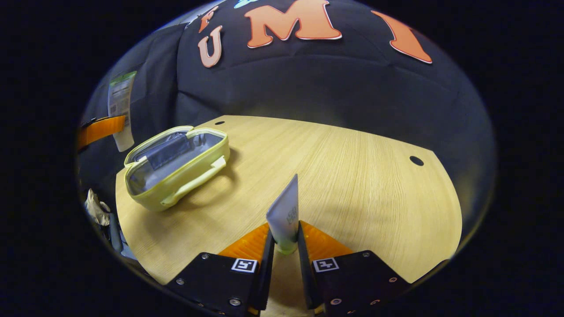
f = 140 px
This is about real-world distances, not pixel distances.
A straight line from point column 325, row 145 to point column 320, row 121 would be 20 cm long.
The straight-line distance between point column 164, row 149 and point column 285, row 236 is 43 cm.
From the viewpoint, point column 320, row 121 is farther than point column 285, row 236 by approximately 44 cm.
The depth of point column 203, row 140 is 41 cm.
